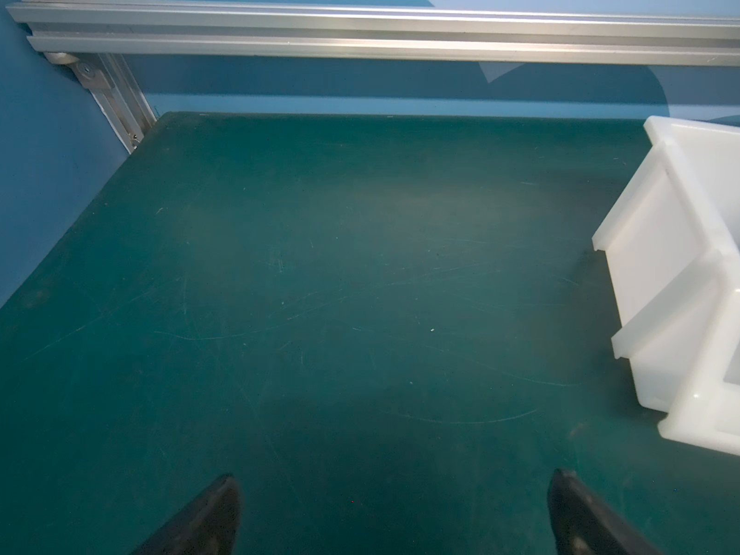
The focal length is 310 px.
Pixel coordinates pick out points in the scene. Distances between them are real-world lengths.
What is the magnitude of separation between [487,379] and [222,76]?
0.411 metres

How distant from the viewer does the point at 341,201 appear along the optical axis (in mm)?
267

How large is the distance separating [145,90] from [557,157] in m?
0.459

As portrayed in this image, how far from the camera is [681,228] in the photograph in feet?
0.486

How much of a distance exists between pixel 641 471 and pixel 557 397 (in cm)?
4.5

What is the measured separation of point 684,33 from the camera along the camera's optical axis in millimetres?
290

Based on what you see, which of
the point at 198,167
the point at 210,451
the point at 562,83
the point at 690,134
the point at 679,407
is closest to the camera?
the point at 679,407

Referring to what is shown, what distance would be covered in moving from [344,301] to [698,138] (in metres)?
0.246

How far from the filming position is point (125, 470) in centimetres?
15.5

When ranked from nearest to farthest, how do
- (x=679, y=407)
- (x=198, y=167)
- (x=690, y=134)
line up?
1. (x=679, y=407)
2. (x=690, y=134)
3. (x=198, y=167)

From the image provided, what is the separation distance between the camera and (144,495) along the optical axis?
0.148 m

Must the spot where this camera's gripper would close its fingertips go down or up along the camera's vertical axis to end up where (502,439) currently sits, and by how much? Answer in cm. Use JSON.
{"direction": "down", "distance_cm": 2.3}

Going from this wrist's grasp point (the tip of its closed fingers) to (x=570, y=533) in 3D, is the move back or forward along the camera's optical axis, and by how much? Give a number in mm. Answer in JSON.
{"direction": "back", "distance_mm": 20}

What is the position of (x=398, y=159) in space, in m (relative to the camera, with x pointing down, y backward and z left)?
(-0.105, -0.301, -0.029)

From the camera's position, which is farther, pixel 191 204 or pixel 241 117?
pixel 241 117

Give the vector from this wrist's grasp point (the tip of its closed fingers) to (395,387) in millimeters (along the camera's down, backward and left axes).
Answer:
(4, -77, -7)

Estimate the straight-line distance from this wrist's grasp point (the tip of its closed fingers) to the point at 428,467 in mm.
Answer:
64

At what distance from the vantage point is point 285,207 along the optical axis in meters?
0.266

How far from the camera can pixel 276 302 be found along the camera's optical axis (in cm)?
20.9

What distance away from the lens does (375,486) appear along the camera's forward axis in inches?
5.59

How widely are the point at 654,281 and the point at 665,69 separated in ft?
1.055

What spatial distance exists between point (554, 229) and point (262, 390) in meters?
0.235

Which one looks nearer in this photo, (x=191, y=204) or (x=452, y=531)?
(x=452, y=531)

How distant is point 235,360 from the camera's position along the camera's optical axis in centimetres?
18.6

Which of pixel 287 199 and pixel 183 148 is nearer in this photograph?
pixel 287 199

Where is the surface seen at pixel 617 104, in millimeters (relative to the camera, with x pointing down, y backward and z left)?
(-191, -351, -294)

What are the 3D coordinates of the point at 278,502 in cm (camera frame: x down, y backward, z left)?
(9.5, -14.1, 4.1)
